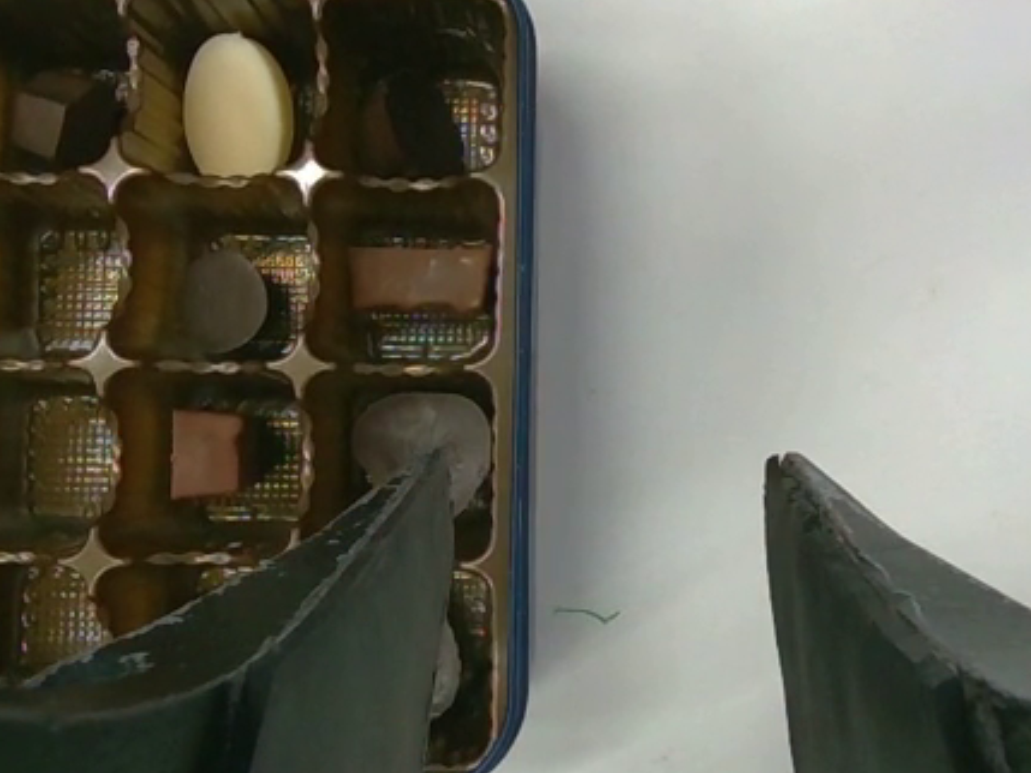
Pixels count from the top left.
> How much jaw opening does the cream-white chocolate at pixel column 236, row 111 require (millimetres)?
26
